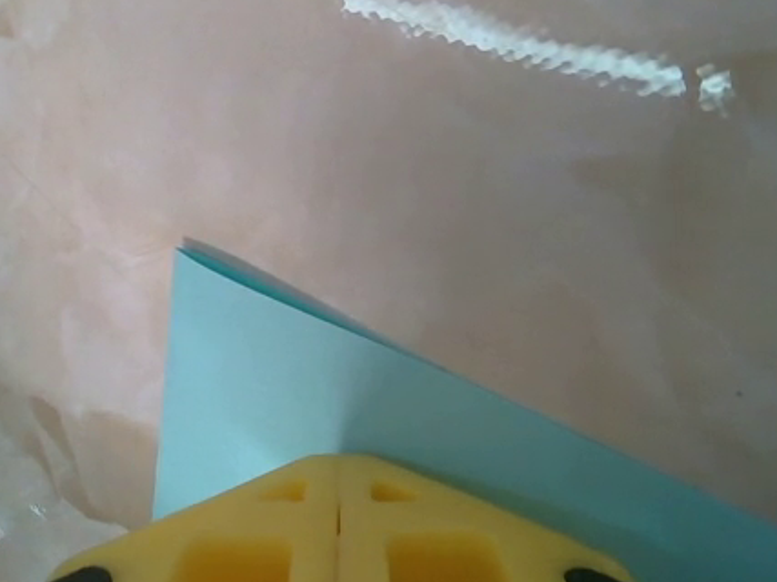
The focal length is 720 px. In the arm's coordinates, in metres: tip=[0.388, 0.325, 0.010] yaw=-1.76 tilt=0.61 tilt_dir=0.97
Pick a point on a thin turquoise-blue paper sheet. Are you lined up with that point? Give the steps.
Thin turquoise-blue paper sheet: at (275, 381)
Where the gripper would land, going straight down: (347, 487)
Offset right in the image: about -0.011 m
Offset up in the image: about 0.013 m
Image right, in the arm's axes = (cos(yaw), sin(yaw)) = (cos(-1.76), sin(-1.76)) = (-0.188, -0.982)
Image up, in the arm's axes = (-sin(yaw), cos(yaw)) = (0.982, -0.188)
Move = offset right * image right + offset up * image up = -0.011 * (-0.188, -0.982) + 0.013 * (0.982, -0.188) = (0.015, 0.008) m
New position = tip + move = (0.388, 0.325) + (0.015, 0.008) = (0.403, 0.333) m
Distance to move = sqrt(0.015^2 + 0.008^2) = 0.017 m
Lined up (within 0.02 m)? 0.017 < 0.02, so yes
